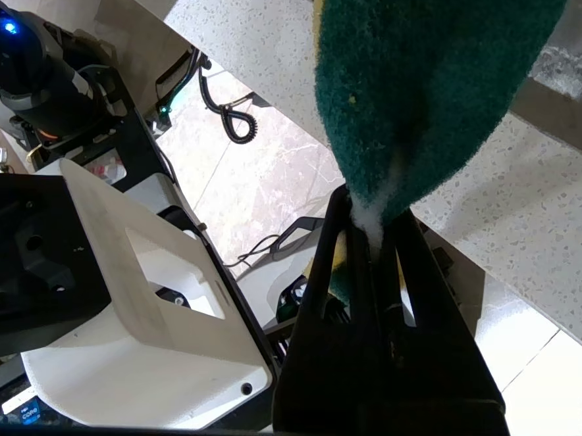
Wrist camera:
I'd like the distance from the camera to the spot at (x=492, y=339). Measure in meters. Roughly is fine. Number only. 1.14
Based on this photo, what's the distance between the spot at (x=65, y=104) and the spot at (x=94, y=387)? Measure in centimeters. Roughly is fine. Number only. 43
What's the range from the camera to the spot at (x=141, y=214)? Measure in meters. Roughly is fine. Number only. 0.39
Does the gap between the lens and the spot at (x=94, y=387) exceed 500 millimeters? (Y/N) N
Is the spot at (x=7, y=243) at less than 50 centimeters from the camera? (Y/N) Y
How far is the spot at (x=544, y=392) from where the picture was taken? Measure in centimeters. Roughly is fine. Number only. 105
